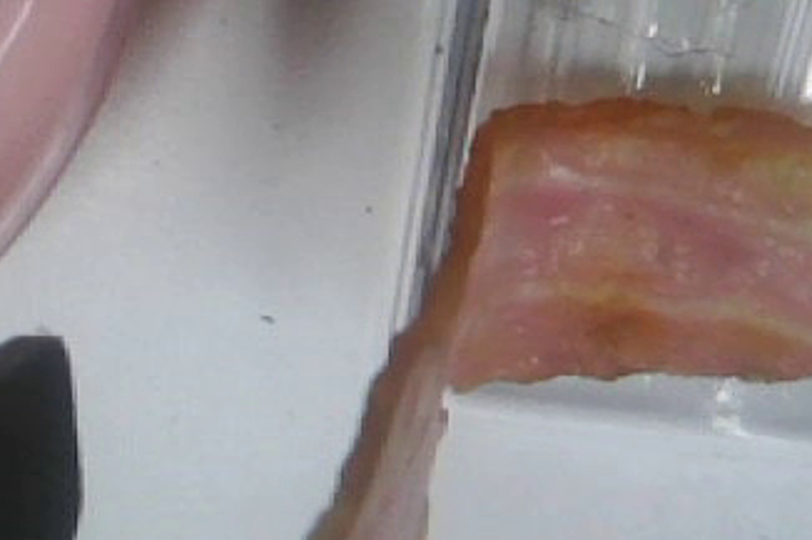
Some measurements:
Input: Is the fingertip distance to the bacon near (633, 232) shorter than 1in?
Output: no
